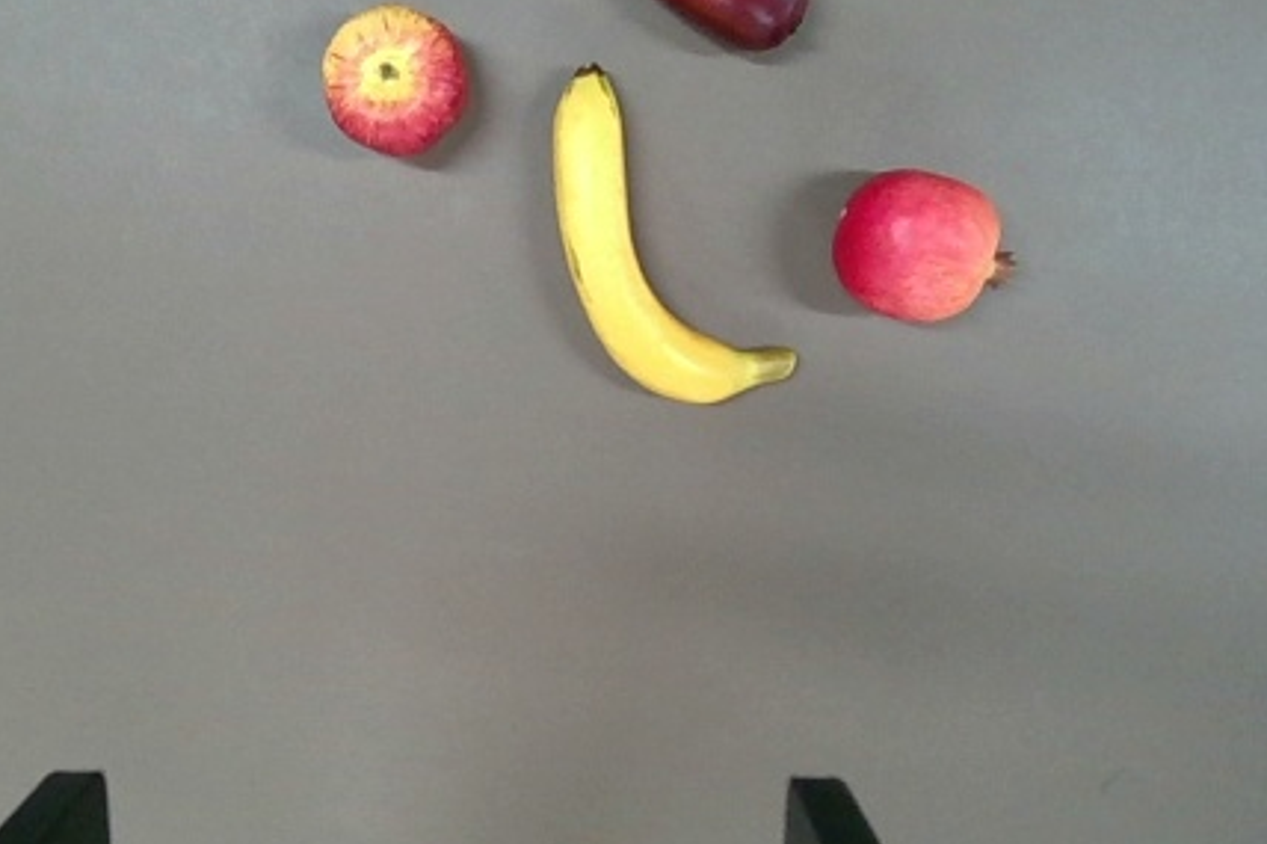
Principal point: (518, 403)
quick one: x, y, z of the apple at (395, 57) from the camera in m? axes x forward, y left, z up.
0.547, 0.059, 0.165

Report x, y, z in m for the banana, relative to the camera, with axes x forward, y left, z up.
0.596, -0.089, 0.018

